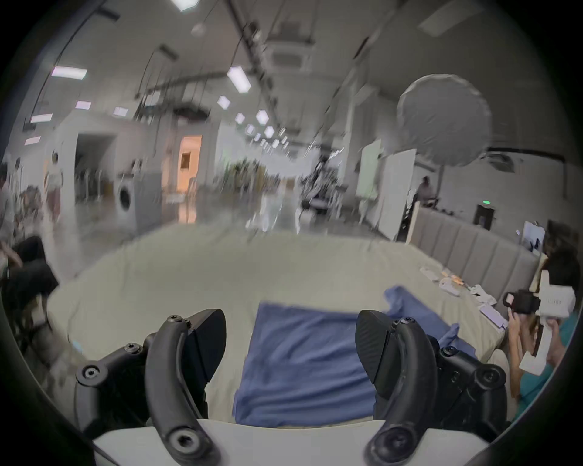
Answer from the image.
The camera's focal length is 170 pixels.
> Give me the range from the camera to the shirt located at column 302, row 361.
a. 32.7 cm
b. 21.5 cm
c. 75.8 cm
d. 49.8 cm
a.
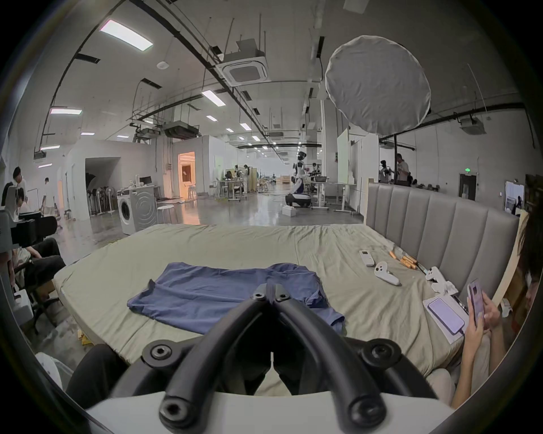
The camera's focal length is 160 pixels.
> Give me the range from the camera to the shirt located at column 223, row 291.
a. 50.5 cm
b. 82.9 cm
a.
